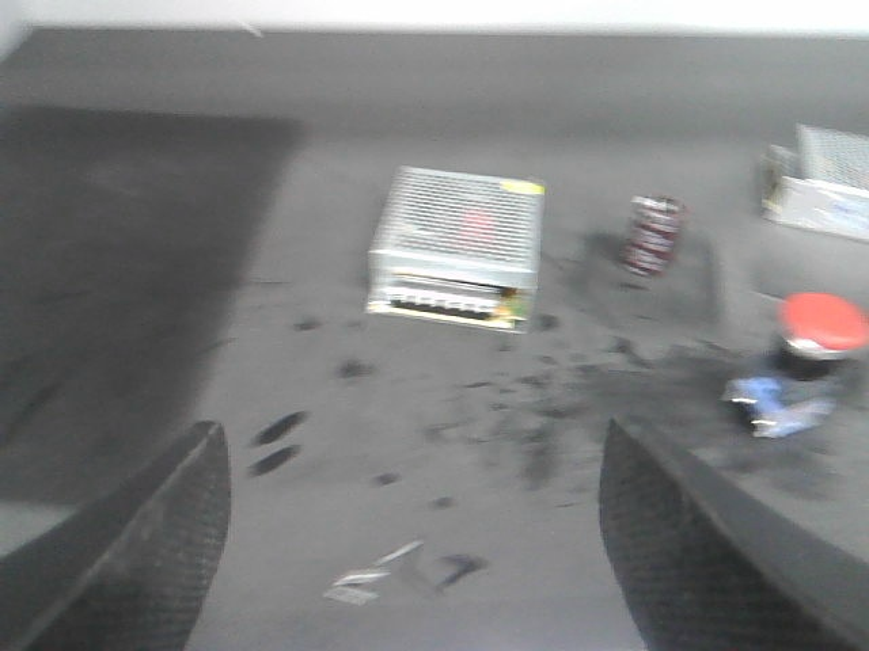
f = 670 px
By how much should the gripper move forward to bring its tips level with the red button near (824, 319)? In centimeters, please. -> 20.7 centimeters or so.
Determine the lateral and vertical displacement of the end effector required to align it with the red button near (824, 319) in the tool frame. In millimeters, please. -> It's 206 millimeters right and 64 millimeters down in the gripper's frame.
